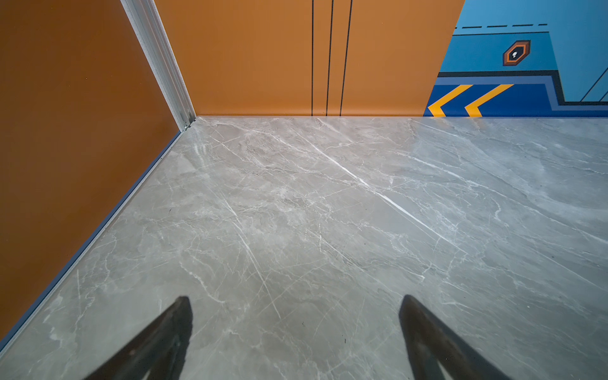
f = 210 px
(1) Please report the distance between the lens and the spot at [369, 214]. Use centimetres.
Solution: The camera is 31.2 centimetres from the spot at [369, 214].
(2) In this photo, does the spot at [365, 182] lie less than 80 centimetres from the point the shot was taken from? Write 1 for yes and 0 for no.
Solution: 1
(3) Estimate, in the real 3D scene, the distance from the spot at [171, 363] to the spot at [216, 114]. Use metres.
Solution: That's roughly 0.579 metres.
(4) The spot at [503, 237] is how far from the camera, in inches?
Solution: Depth: 10.9 inches.
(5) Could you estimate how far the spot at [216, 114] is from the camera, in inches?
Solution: 22.7 inches or so.
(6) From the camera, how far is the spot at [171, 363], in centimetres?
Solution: 8.1 centimetres or so.
